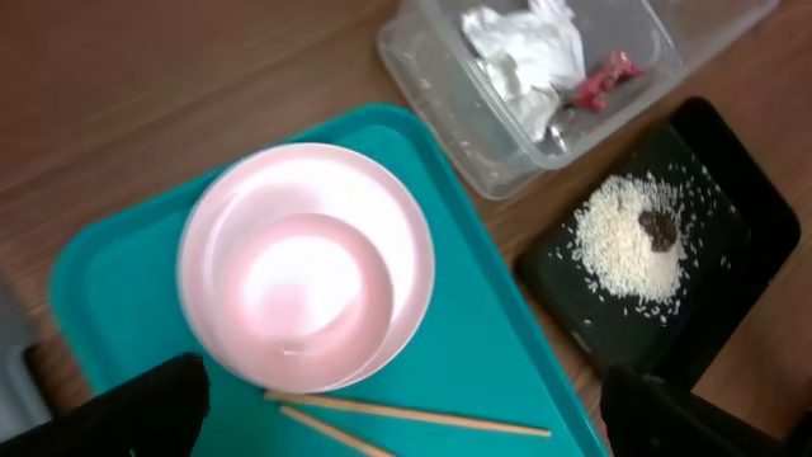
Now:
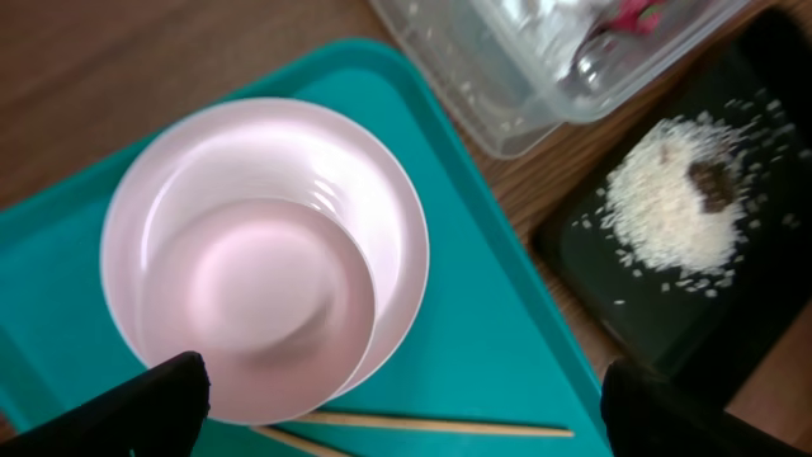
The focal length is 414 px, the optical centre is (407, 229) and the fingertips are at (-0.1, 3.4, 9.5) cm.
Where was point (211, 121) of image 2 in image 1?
[271, 157]
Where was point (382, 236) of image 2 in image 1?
[398, 255]
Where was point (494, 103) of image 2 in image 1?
[486, 157]
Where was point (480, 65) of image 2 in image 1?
[475, 127]
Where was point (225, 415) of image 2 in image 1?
[268, 388]
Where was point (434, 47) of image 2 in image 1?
[440, 113]
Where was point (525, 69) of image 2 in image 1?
[510, 131]
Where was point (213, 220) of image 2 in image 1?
[267, 233]
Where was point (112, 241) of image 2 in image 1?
[188, 246]
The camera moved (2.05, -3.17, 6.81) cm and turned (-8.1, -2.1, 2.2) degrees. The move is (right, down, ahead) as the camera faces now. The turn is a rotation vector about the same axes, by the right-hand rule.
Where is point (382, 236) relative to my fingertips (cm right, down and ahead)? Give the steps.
Same point in image 1: (398, 255)
Lens distortion: small
Corrected for the turn = (398, 255) rotated by (8.1, 2.1, -2.2) degrees = (413, 196)
Disparity in y = 196 - 236 = -40 px
Pixels from centre = 196 - 229 = -33 px
Depth = (focal length * move down - pixels from centre * move ahead) / disparity = (414 * (-3.17) - (-33) * 6.81) / (-40) = (-1312.38 - (-224.73)) / (-40) = -1087.65 / (-40) = 27.2 cm
Right of the camera = (x - centre x) * depth / focal length = (382 - 407) * 27.2 / 414 = -1.6 cm
Down from the camera = (y - centre y) * depth / focal length = (236 - 229) * 27.2 / 414 = 0.5 cm
Offset = (right, down, depth) - fingertips = (-1.6, 0.5, 27.2) - (-0.1, 3.4, 9.5) = (-1.5, -2.9, 17.7) cm
Between the fingers? no
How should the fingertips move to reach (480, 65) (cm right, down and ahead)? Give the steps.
Same point in image 1: (475, 127)
Lens distortion: small
Corrected for the turn = (475, 127) rotated by (8.1, 2.1, -2.2) degrees = (489, 58)
Disparity in x = 489 - 480 = 9 px, too small to triangulate
Depth: about 28.9 cm
Right of the camera: about 5.1 cm
Down from the camera: about -11.6 cm
Offset = (right, down, depth) - fingertips = (5.1, -11.6, 28.9) - (-0.1, 3.4, 9.5) = (5.2, -15.0, 19.4) cm
Between the fingers? no
